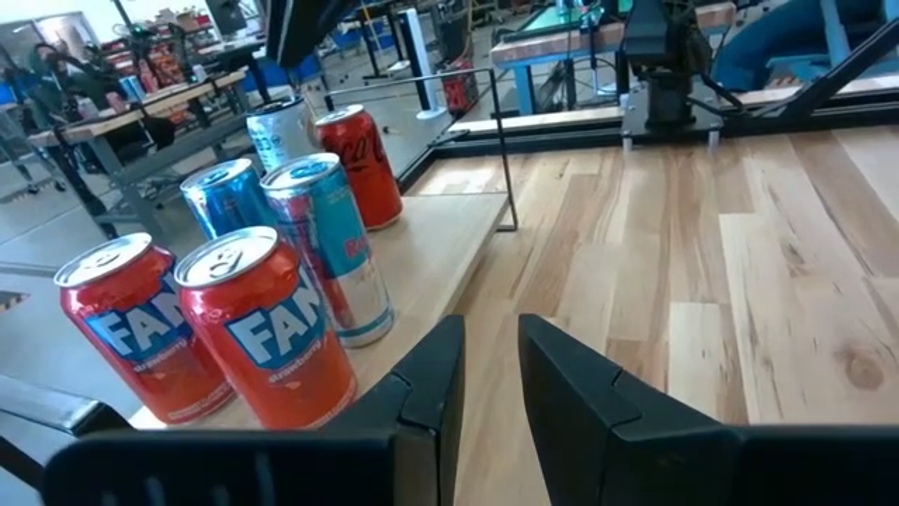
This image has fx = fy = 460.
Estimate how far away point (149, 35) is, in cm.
322.7
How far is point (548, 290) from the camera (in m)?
0.417
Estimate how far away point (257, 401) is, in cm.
24.7
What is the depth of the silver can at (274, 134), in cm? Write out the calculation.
Actual span ≈ 4.9 cm
Endpoints: (254, 143), (309, 120)
Span in the image = √((309 - 254)² + (143 - 120)²) = 60 px
Depth = focal length × actual span / span in the image = 460 × 4.9 / 60 = 37.6 cm
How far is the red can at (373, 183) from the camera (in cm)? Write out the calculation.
Actual span ≈ 12.7 cm
Endpoints: (337, 111), (393, 223)
Span in the image = √((393 - 337)² + (223 - 111)²) = 125 px
Depth = focal length × actual span / span in the image = 460 × 12.7 / 125 = 46.7 cm
